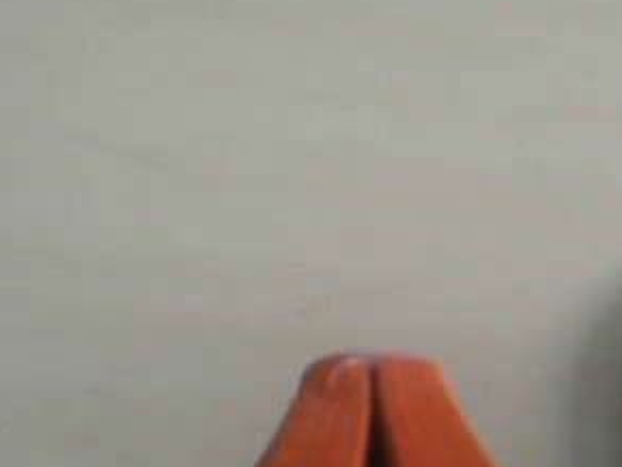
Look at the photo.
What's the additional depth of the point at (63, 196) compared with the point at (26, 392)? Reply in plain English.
Close to 7.5 centimeters.
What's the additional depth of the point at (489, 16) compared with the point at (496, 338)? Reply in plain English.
Close to 19.5 centimeters.
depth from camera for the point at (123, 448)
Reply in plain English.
32.2 centimeters from the camera.
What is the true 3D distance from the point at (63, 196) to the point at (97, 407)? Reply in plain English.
Just about 10.7 centimeters.
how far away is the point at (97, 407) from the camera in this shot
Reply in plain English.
It's roughly 33.4 centimeters from the lens.
